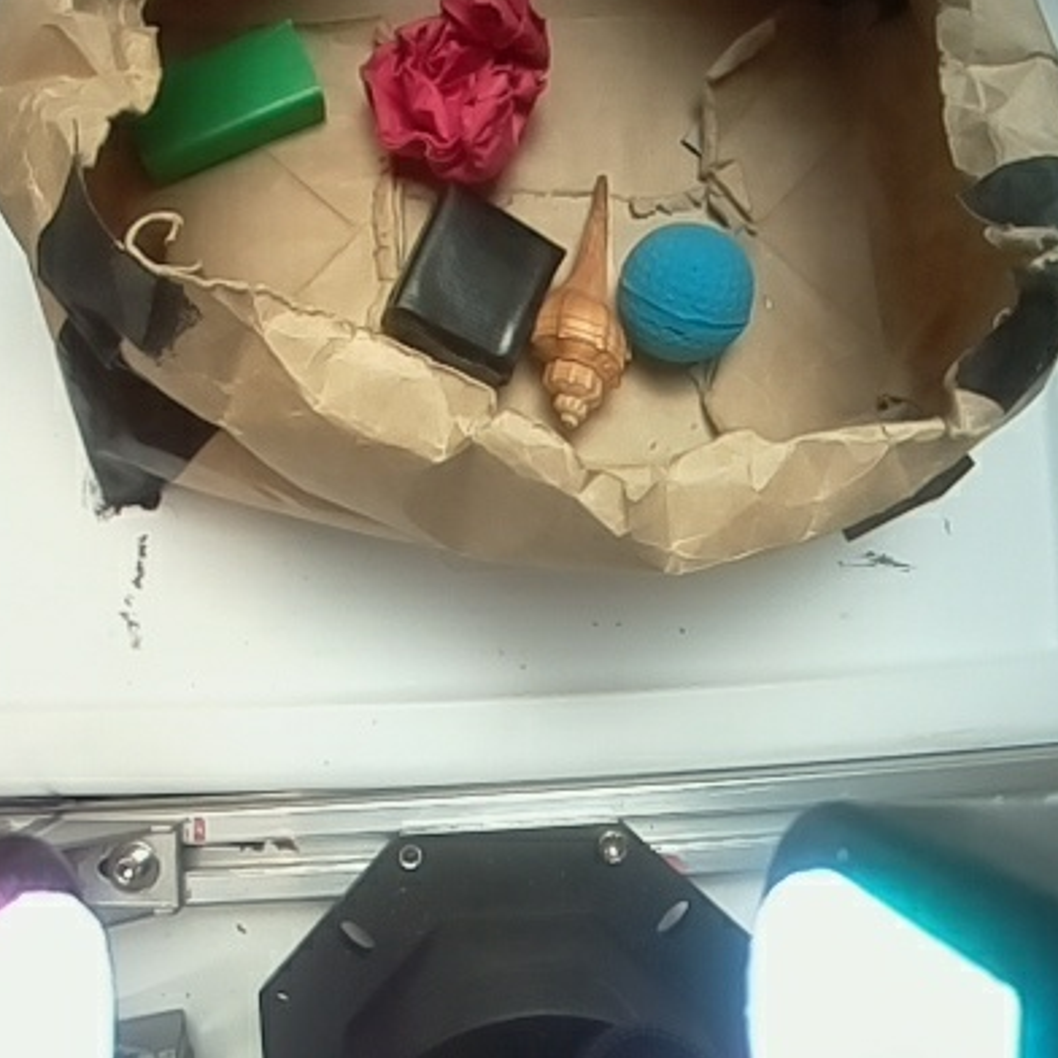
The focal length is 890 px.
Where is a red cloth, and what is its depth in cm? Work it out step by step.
Pixel: (457, 82)
Edge pixels: (396, 38), (533, 107)
Apparent span = √((533 − 396)² + (107 − 38)²) = 153 px
Actual span ≈ 4.6 cm
Depth = focal length × actual span / apparent span = 890 × 4.6 / 153 = 26.8 cm
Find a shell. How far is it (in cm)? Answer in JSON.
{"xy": [578, 333], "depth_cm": 25.4}
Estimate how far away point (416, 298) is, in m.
0.258
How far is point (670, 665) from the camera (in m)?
0.276
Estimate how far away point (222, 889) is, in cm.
27.8
